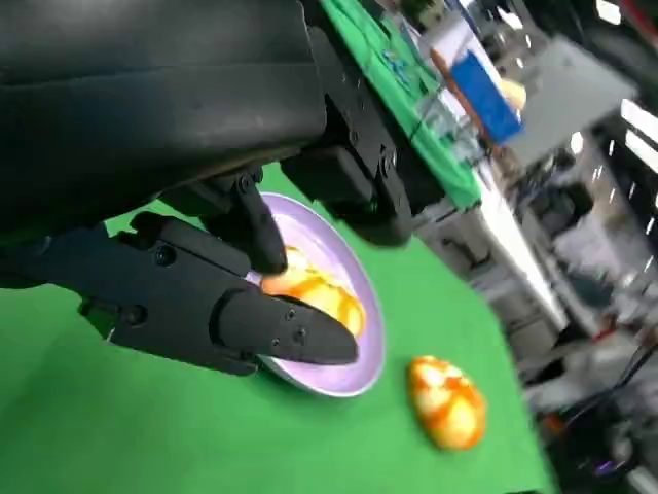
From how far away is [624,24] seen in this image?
14.715ft

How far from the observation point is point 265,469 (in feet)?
0.83

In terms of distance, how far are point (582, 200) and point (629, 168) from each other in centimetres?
153.0

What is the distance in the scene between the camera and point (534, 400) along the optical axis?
247.8 cm

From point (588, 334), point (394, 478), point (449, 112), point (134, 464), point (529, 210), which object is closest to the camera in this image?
point (134, 464)

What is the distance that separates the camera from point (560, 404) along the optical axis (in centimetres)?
239.6

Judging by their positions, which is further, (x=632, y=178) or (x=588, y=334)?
(x=632, y=178)

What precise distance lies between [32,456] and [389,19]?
1345 mm

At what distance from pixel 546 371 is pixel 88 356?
297.4 cm

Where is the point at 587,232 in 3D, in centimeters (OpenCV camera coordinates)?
(255.0, -16.7, 404.9)

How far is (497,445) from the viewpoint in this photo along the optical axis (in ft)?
1.76

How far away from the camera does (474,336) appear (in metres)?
0.71

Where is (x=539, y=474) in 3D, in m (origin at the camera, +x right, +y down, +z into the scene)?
(0.303, 0.337, 0.593)

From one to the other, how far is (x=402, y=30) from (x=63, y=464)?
4.820 feet

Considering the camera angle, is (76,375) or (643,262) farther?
(643,262)

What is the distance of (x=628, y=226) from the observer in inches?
158.81

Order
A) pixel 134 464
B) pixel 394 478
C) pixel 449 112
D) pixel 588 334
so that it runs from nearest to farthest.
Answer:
pixel 134 464, pixel 394 478, pixel 449 112, pixel 588 334

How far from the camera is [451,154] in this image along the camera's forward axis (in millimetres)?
997

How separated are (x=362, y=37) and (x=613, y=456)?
8.238 feet

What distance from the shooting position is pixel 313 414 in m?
0.31

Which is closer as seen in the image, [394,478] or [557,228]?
[394,478]

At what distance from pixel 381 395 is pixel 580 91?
1.30 meters

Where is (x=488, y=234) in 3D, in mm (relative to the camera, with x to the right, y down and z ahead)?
(448, -42, 1177)
